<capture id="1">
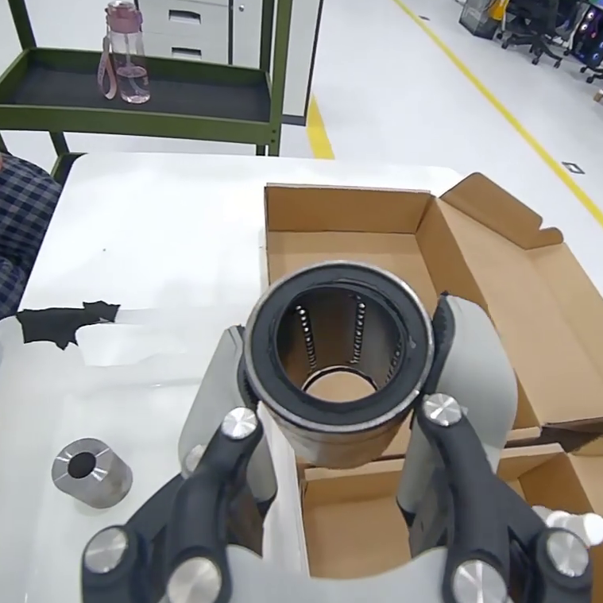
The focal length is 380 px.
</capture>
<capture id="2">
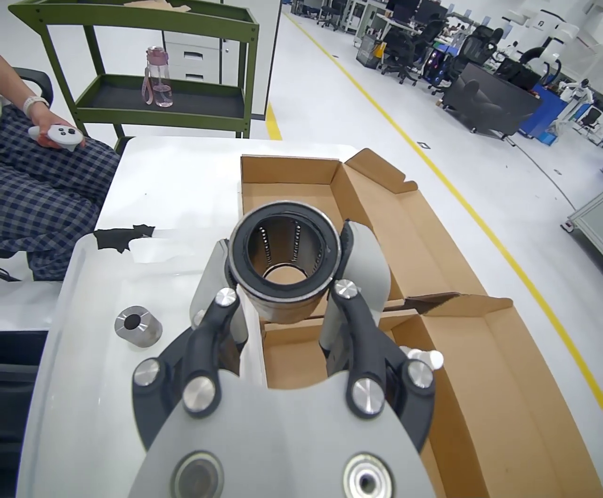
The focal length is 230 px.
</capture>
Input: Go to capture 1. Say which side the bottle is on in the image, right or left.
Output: left
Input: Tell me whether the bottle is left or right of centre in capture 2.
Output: left
